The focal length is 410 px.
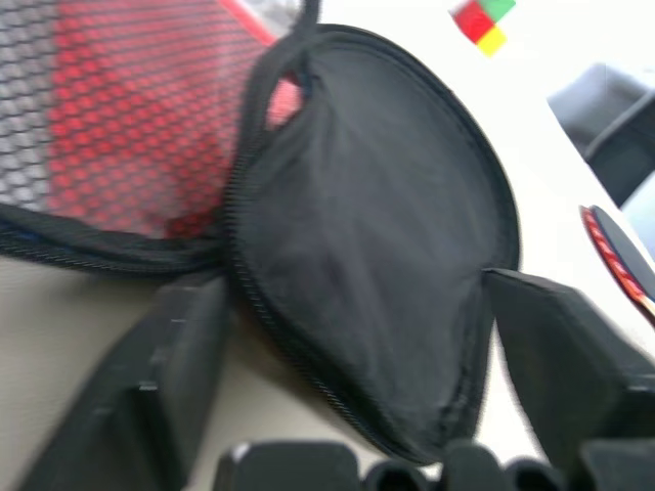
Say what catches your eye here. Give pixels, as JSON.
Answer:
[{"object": "case", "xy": [379, 256]}]

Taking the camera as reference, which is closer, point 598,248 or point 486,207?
point 486,207

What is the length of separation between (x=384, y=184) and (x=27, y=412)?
0.150 metres

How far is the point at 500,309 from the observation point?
95mm

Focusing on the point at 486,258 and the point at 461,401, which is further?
the point at 486,258

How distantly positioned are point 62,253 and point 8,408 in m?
0.032

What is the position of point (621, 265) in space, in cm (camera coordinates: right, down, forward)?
(29.9, 1.5, 40.2)

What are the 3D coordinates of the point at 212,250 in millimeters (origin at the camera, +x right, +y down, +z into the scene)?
(-28, 0, 99)

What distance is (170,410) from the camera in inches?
2.43

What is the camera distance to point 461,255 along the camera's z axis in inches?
7.95

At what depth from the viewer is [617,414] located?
61 millimetres

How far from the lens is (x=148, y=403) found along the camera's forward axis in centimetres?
6.0

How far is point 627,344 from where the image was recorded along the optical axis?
2.60 inches

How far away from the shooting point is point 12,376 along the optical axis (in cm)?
8.0

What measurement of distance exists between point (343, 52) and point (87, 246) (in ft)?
0.657

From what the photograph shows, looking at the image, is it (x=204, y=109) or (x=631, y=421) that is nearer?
(x=631, y=421)

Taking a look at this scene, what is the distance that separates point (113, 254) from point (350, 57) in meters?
0.201

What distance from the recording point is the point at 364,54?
25.5 centimetres
